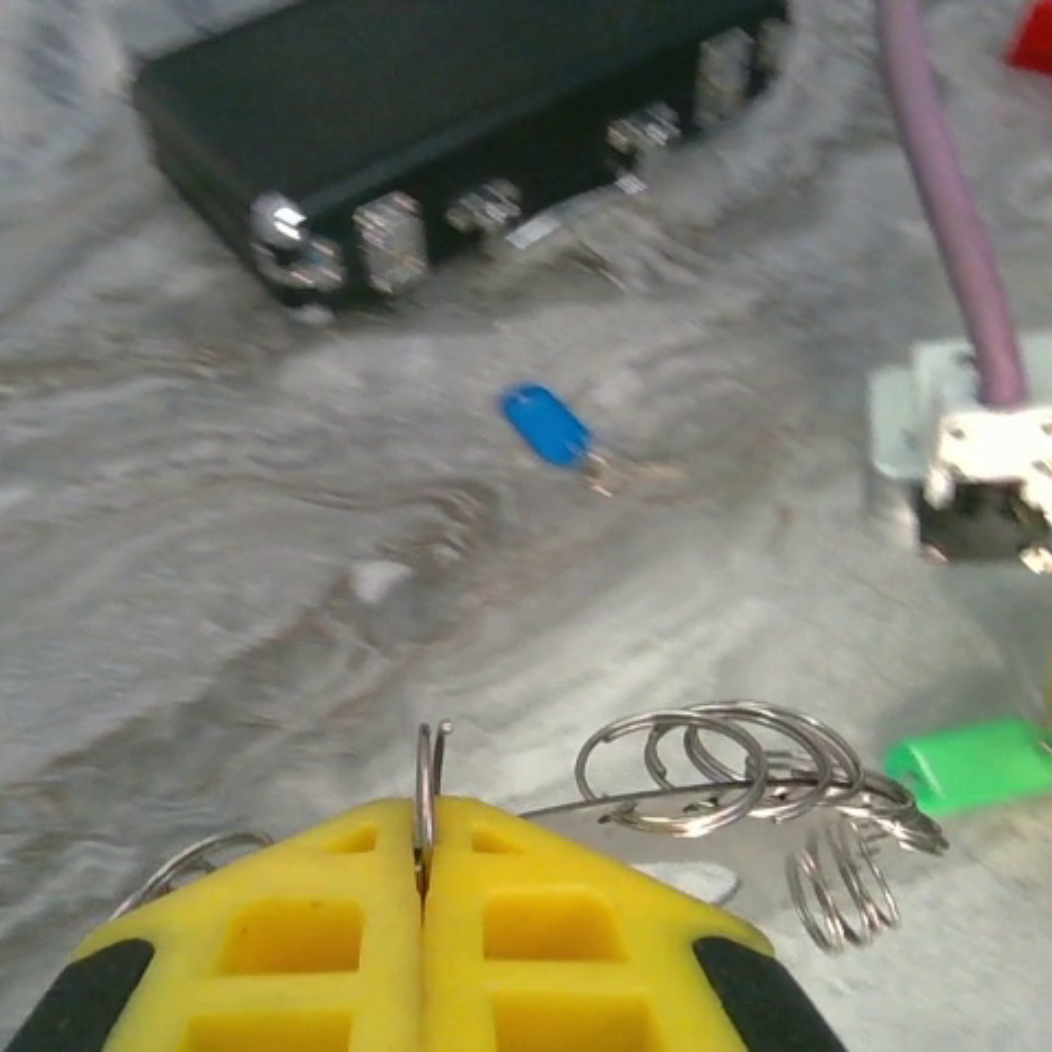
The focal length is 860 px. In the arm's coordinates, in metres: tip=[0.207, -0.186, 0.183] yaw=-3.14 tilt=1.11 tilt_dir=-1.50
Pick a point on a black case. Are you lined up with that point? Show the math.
Black case: pixel (439, 99)
Spot straight below the gripper: (501, 1051)
Error right in the picture ~ -0.002 m
Error up in the picture ~ 0.364 m
Picture right, in the arm's axes = (cos(yaw), sin(yaw)) = (cos(-3.14), sin(-3.14)) = (-1.000, -0.002)
Picture up, in the arm's axes = (-sin(yaw), cos(yaw)) = (0.002, -1.000)
Move = error right * picture right + error up * picture up = -0.002 * (-1.000, -0.002) + 0.364 * (0.002, -1.000) = (0.003, -0.364) m
Target = tip + move = (0.207, -0.186) + (0.003, -0.364) = (0.210, -0.550) m
Length of the move = sqrt(0.003**2 + (-0.364)**2) = 0.364 m
Lined up (within 0.02 m)? 0.364 >= 0.02, so no
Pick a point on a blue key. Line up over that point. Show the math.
Blue key: pixel (544, 424)
Spot straight below the gripper: (501, 1051)
Error right in the picture ~ 0.030 m
Error up in the picture ~ 0.219 m
Picture right, in the arm's axes = (cos(yaw), sin(yaw)) = (cos(-3.14), sin(-3.14)) = (-1.000, -0.002)
Picture up, in the arm's axes = (-sin(yaw), cos(yaw)) = (0.002, -1.000)
Move = error right * picture right + error up * picture up = 0.030 * (-1.000, -0.002) + 0.219 * (0.002, -1.000) = (-0.030, -0.219) m
Target = tip + move = (0.207, -0.186) + (-0.030, -0.219) = (0.177, -0.405) m
Length of the move = sqrt((-0.030)**2 + (-0.219)**2) = 0.221 m
Already lined up (within 0.02 m)? 0.221 >= 0.02, so no
